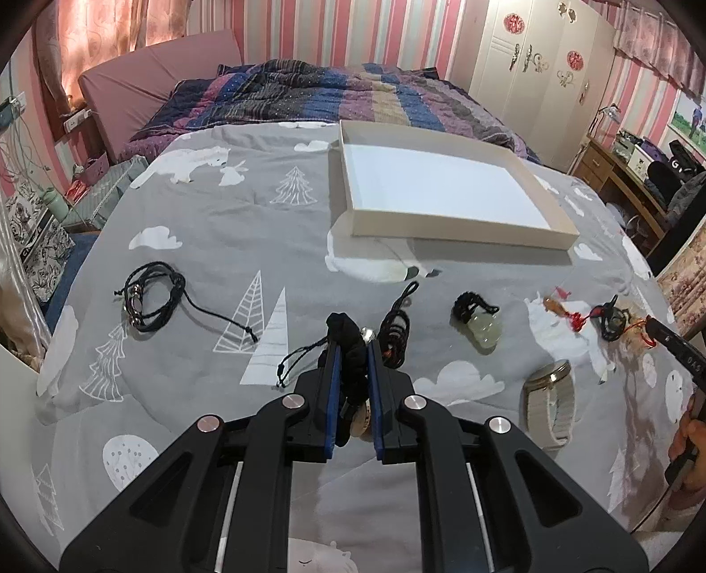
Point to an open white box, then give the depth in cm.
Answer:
(447, 194), 34.1 cm

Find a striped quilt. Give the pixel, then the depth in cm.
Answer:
(318,96), 119.3 cm

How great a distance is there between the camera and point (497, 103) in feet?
6.04

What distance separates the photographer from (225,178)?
0.31 m

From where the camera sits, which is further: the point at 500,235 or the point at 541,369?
the point at 500,235

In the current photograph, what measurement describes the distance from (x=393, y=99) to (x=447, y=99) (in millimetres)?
453

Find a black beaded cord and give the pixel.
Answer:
(395, 327)

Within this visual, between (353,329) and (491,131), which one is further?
(491,131)

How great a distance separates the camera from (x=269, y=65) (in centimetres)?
135.4

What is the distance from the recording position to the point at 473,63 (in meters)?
1.62

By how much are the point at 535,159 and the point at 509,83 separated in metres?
1.37

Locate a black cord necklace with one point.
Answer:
(148,296)

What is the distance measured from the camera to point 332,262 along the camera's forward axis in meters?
0.25

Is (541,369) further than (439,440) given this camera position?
Yes

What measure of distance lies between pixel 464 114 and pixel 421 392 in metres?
1.62

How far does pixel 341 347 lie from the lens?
12.1cm

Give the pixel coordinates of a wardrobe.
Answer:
(531, 65)

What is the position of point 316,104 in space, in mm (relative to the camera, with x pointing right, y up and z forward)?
(-174, 852, 1081)

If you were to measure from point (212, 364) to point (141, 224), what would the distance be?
0.691 ft

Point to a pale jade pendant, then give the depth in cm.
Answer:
(484, 330), 21.7 cm

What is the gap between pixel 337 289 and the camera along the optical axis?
0.23 m

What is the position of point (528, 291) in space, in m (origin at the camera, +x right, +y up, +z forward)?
(0.189, -0.006, 0.255)

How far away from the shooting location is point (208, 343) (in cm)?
18.7
